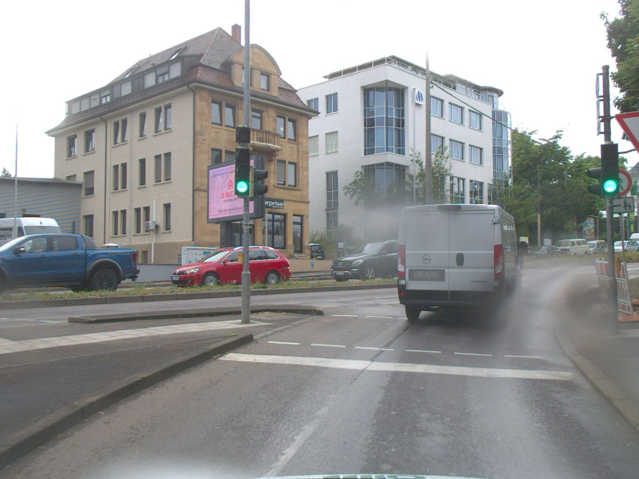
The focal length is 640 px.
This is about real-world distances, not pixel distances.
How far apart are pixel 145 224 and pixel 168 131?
653 cm

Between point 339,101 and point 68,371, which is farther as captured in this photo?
point 339,101

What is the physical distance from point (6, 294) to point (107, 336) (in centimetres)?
910

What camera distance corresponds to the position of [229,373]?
727cm

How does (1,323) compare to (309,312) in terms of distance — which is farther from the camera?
(309,312)

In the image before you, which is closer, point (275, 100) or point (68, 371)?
point (68, 371)

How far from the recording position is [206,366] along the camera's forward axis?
300 inches

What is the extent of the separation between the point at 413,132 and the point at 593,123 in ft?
156

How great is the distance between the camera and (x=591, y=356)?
845cm

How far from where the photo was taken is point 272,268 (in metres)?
24.0

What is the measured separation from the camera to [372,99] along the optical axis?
5720 cm

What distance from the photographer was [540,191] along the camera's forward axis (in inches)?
2967

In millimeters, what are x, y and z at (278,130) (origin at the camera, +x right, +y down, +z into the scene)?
(-3219, -8132, 50603)

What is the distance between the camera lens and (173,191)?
4306 cm

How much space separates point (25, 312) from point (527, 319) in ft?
34.7

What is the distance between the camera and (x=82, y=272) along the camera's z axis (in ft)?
64.0

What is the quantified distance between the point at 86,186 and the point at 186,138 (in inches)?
551

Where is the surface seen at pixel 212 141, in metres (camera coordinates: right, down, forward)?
(-6.96, -6.08, 42.23)

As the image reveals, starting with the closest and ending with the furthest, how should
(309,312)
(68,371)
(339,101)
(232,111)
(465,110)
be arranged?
1. (68,371)
2. (309,312)
3. (232,111)
4. (339,101)
5. (465,110)

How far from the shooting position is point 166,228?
43.8 m

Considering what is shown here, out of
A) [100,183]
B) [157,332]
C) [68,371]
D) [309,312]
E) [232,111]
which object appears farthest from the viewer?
[100,183]

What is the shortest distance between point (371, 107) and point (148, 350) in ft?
168

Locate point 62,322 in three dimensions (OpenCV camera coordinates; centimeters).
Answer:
(-456, 141, 1164)
